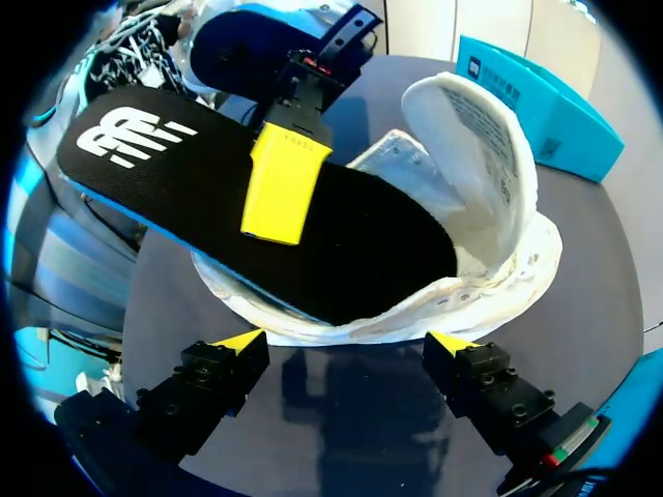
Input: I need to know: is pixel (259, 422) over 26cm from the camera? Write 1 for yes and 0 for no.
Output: 0
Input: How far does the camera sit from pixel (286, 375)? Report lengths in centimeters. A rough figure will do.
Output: Its depth is about 16cm.
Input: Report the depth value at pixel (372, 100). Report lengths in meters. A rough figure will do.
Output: 0.33m.
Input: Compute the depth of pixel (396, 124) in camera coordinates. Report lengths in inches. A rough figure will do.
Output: About 11in.
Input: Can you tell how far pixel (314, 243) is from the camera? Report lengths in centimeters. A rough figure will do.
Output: Roughly 8cm.
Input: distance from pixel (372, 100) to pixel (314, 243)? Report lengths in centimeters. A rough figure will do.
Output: I get 38cm.
